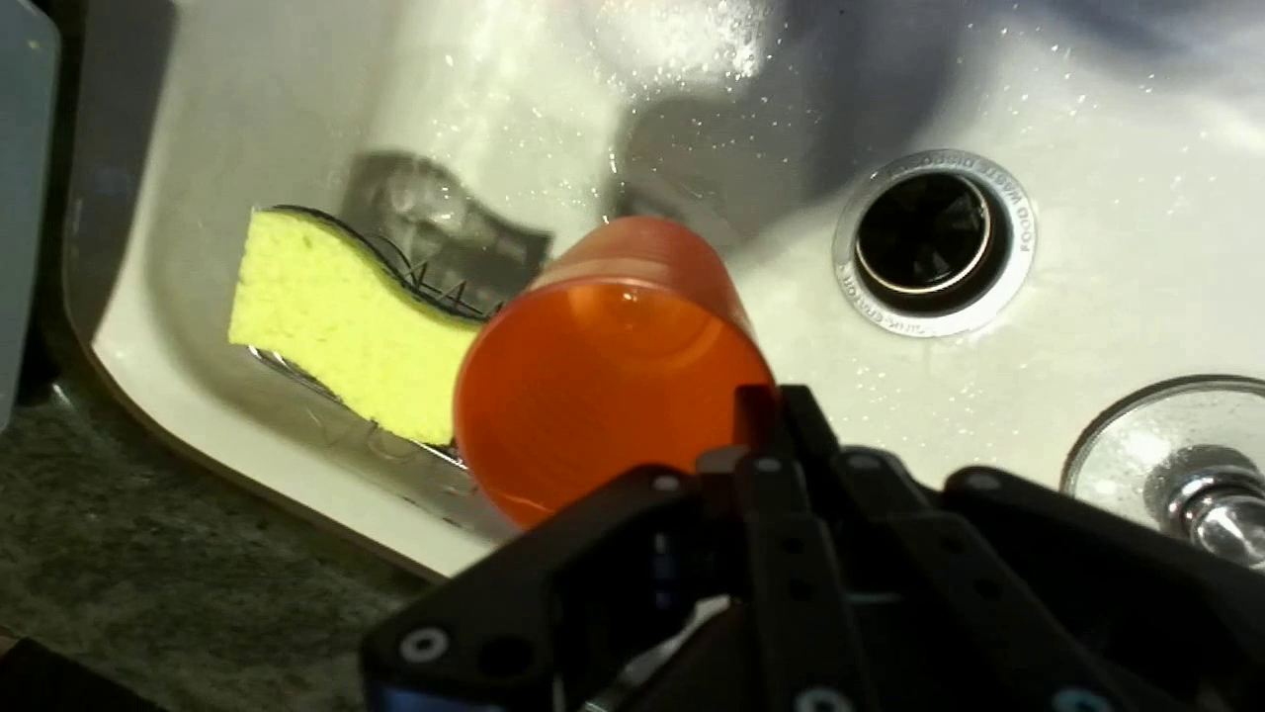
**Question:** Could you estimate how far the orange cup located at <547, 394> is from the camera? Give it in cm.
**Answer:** 20.6 cm.

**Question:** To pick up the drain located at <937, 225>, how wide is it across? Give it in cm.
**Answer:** 11.3 cm.

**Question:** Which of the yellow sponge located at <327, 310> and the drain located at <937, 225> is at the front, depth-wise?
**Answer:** The yellow sponge.

